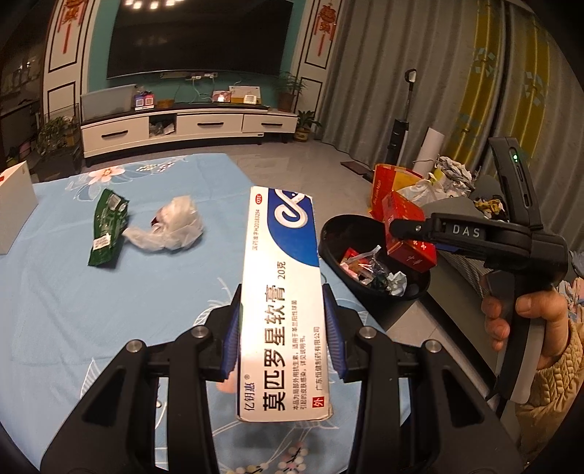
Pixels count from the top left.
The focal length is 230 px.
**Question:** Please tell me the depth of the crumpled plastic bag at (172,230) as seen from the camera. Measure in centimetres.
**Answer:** 27.6 centimetres

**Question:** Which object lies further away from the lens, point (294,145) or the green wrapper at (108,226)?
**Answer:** point (294,145)

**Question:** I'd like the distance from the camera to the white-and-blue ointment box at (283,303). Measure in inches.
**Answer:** 4.0 inches

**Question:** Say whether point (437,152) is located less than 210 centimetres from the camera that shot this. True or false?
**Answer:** true

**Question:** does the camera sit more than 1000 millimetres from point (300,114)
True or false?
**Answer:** true

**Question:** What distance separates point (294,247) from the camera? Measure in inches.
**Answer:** 4.8 inches

